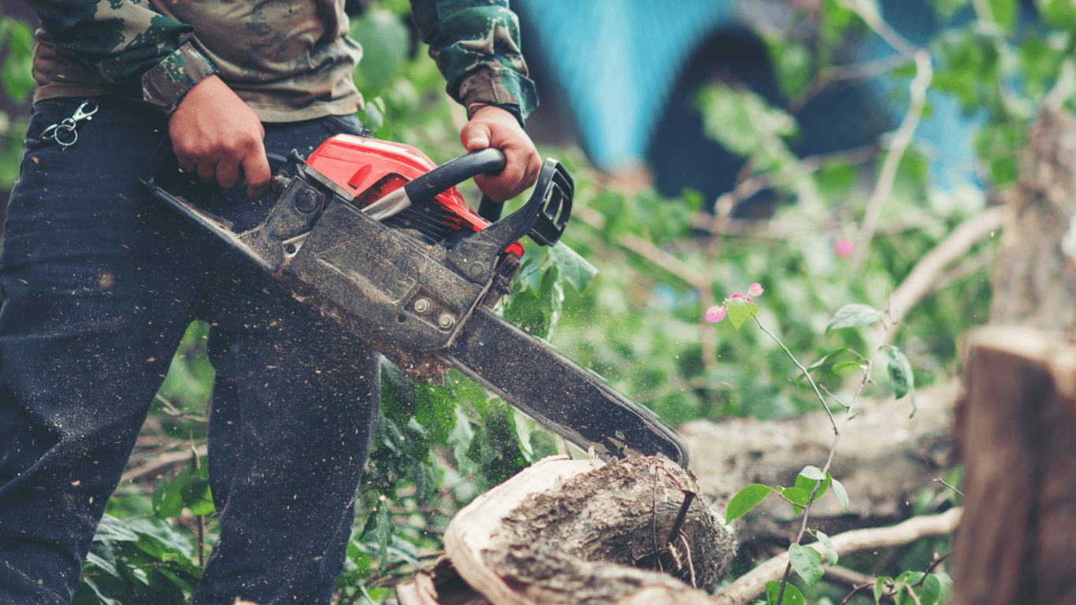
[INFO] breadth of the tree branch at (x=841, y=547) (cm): 3.3
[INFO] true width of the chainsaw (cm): 29.2
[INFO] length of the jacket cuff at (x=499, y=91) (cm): 11.9
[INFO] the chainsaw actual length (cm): 77.2
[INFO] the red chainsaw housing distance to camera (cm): 104.6
